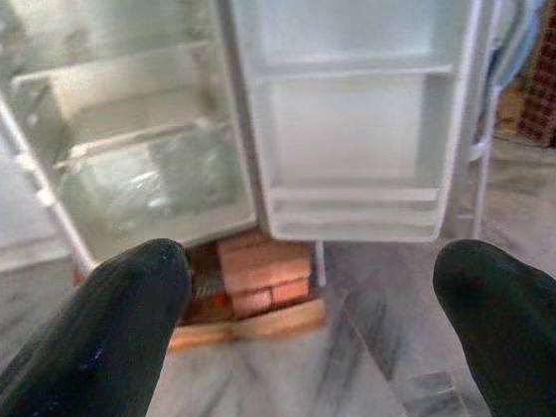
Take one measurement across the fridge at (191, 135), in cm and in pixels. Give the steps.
Actual size ≈ 82.2 cm
Opposite edges: (1, 135), (473, 135)
Size in the image = 473 − 1 = 472 px
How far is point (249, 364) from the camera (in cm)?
98.0
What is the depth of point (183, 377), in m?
0.974
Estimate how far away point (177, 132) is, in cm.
88.9
